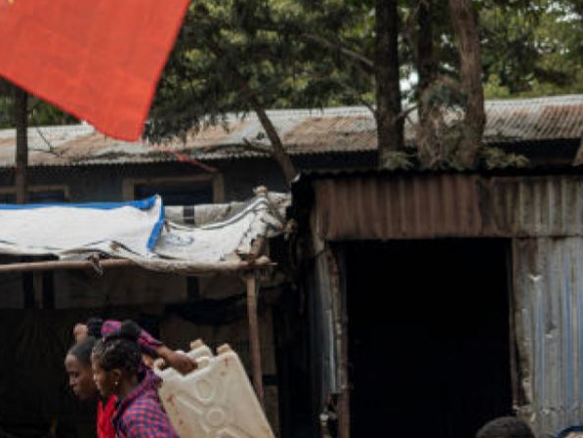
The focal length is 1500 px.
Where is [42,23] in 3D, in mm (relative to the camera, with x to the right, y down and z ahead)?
(-789, -623, 4743)

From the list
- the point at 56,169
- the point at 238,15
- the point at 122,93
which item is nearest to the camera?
the point at 122,93

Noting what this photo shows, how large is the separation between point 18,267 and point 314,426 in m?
3.67

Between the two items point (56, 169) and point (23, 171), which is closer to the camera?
point (23, 171)

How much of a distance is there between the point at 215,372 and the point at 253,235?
491 centimetres

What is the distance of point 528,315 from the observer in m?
11.6

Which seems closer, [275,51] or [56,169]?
[275,51]

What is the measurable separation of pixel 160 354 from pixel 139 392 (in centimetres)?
77

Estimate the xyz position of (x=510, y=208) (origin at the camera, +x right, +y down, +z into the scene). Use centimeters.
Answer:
(159, -8, 1153)

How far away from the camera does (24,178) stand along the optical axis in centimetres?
1950

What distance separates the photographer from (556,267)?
11562 mm

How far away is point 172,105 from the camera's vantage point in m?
18.3

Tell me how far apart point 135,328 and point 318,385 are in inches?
236

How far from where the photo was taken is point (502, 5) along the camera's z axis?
19.2m

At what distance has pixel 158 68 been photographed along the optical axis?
4.74 m

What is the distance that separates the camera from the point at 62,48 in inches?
185

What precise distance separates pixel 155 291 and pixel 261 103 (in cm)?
428

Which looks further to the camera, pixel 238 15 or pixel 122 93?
pixel 238 15

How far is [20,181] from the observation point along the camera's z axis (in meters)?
19.4

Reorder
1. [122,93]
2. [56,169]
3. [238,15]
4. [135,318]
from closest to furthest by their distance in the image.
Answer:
1. [122,93]
2. [135,318]
3. [238,15]
4. [56,169]

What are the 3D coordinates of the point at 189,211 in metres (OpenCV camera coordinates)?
(-0.93, -0.07, 13.87)

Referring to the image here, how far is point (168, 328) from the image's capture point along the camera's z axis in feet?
49.4

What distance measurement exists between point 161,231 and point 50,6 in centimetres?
813
